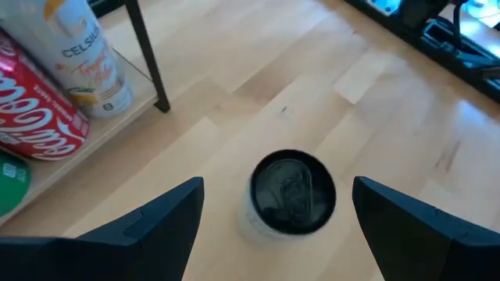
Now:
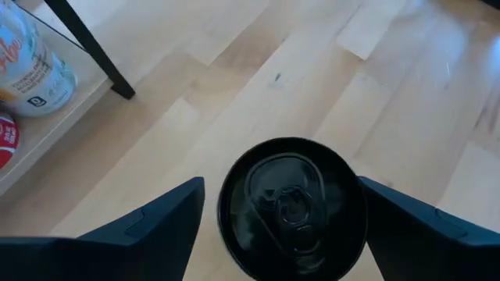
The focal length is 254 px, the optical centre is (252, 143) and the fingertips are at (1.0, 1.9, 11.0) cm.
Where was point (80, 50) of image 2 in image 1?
[140, 74]
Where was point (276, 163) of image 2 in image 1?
[285, 161]
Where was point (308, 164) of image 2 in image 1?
[306, 170]
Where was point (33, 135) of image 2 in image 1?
[96, 131]
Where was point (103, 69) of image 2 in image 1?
[155, 88]
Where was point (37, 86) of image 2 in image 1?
[113, 96]
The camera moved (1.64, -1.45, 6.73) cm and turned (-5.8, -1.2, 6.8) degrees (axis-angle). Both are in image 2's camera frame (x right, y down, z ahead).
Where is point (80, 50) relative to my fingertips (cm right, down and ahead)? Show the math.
In image 1: (140, 74)
Lens distortion: small
Without the rotation = (140, 74) rotated by (5.8, 1.2, -6.8) degrees = (134, 60)
Parallax in x = 134 - 80 = 54 px
Pixels from centre = 134 - 252 = -118 px
Depth = (focal length · move right - pixels from centre · move ahead) / parallax = (254 · 1.64 - (-118) · 6.73) / 54 = (416.56 - (-794.14)) / 54 = 1210.7 / 54 = 22.4 cm
Right of the camera ≈ -15.4 cm
Down from the camera ≈ -8.3 cm
From the fingertips = (right, down, depth) - fingertips = (-15.4, -8.3, 22.4) - (1.0, 1.9, 11.0) = (-16.4, -10.2, 11.4) cm
Is that point where the fingertips would close? no
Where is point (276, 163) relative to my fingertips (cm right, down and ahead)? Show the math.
In image 1: (285, 161)
Lens distortion: small
Without the rotation = (285, 161) rotated by (5.8, 1.2, -6.8) degrees = (291, 131)
Parallax in y = 131 - 163 = -32 px
Pixels from centre = 131 - 143 = -12 px
Depth = (focal length · move down - pixels from centre · move ahead) / parallax = (254 · (-1.45) - (-12) · 6.73) / (-32) = (-368.3 - (-80.76)) / (-32) = -287.54 / (-32) = 9.0 cm
Right of the camera = (x - centre x) · depth / focal length = (276 - 252) · 9.0 / 254 = 0.9 cm
Down from the camera = (y - centre y) · depth / focal length = (163 - 143) · 9.0 / 254 = 0.7 cm
From the fingertips = (right, down, depth) - fingertips = (0.9, 0.7, 9.0) - (1.0, 1.9, 11.0) = (-0.1, -1.2, -2.0) cm
Is that point where the fingertips would close? maybe
